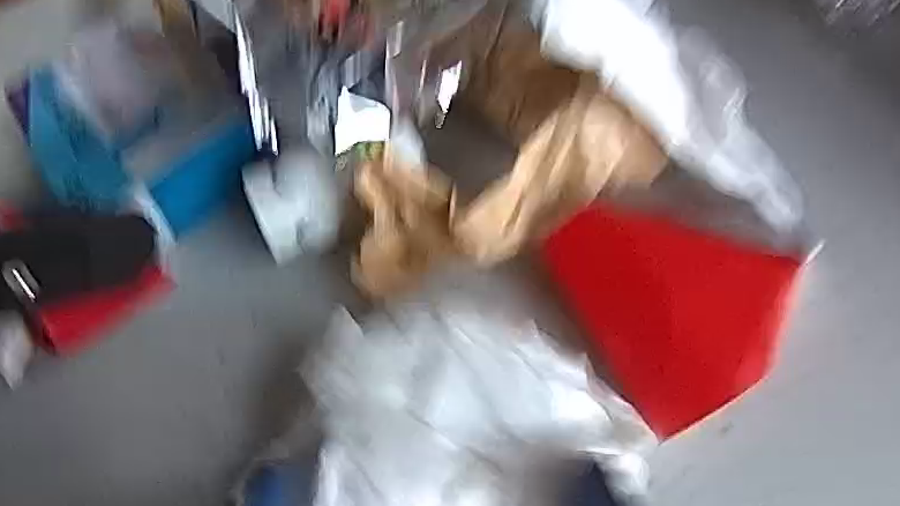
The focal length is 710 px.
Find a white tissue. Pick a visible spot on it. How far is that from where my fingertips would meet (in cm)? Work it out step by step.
Where the fingertips would meet: pixel (435, 485), depth ~ 12.9 cm
White tissue: pixel (458, 426), depth ~ 13.2 cm
Ahead = object depth - fingertip depth = 13.2 - 12.9 = 0.3 cm
Right of the fingertips ~ 0.4 cm
Down from the fingertips ~ -1.1 cm
Straight-line distance = sqrt(ahead**2 + right**2 + down**2) = sqrt(0.3**2 + 0.4**2 + (-1.1)**2) = 1.2 cm
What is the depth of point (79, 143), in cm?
18.8
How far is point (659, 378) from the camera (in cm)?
13.0
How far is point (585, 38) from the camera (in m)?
0.11
